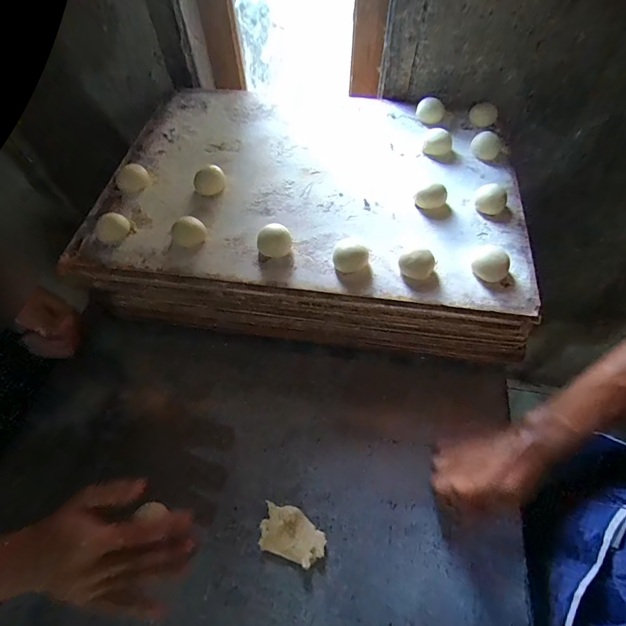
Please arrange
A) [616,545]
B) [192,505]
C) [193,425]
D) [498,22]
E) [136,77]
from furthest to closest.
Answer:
[136,77] → [498,22] → [193,425] → [192,505] → [616,545]

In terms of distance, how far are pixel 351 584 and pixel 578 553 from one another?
0.754ft

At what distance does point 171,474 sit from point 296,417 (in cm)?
16.6

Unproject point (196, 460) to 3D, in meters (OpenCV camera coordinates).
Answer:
(-0.144, 0.183, 0.461)

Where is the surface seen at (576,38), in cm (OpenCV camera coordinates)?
(37.0, -38.5, 52.1)

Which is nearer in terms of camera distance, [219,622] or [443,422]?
[219,622]

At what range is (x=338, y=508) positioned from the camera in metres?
0.428

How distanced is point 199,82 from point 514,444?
0.805 meters

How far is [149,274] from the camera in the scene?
46.9 centimetres

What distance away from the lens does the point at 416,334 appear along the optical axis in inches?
19.03

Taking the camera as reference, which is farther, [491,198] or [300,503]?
[491,198]

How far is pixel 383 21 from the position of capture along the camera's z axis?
62.1cm

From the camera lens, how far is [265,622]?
0.377 meters

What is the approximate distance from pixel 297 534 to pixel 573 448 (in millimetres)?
311

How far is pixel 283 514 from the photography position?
41.8cm

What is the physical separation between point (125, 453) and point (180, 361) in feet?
0.445

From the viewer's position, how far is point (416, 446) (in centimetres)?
46.4

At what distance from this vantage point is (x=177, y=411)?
494 mm

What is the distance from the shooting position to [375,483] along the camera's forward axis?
44.3 centimetres

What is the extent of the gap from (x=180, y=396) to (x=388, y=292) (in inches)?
12.18

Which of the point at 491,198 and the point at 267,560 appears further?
the point at 491,198

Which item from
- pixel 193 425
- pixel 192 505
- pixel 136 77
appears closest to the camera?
pixel 192 505

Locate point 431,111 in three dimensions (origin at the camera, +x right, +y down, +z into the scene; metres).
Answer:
(0.197, -0.335, 0.617)
